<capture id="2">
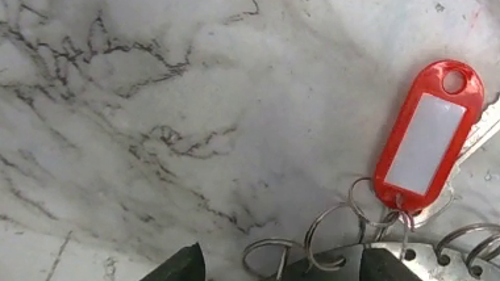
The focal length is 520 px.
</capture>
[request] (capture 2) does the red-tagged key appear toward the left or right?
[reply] right
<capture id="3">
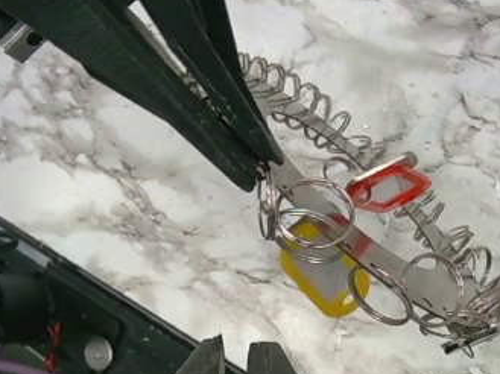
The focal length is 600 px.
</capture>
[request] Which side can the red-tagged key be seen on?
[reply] right
